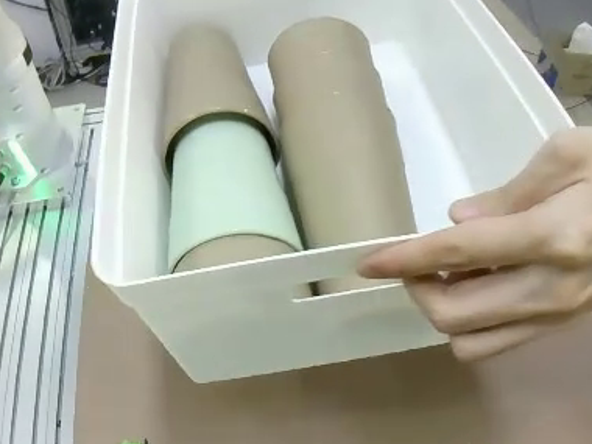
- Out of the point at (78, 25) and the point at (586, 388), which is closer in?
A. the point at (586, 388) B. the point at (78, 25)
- A. the point at (586, 388)
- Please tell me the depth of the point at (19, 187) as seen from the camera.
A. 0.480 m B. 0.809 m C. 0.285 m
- B. 0.809 m
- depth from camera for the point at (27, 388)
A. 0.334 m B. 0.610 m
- B. 0.610 m
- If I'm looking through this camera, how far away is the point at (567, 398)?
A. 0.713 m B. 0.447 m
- B. 0.447 m
